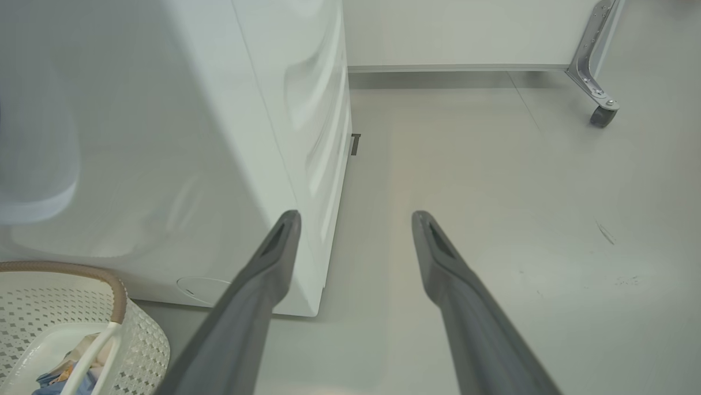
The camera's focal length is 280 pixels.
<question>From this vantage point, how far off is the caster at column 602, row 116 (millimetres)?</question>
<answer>Roughly 641 millimetres from the viewpoint.</answer>
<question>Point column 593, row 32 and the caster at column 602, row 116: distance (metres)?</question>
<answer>About 0.202 metres apart.</answer>
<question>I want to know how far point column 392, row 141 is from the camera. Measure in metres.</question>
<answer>It's 0.671 metres away.</answer>
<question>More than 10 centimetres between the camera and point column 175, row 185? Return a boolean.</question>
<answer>true</answer>
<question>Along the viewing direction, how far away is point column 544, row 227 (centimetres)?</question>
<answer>That's 47.1 centimetres.</answer>
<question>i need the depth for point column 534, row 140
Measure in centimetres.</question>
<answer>63.9 centimetres from the camera.</answer>
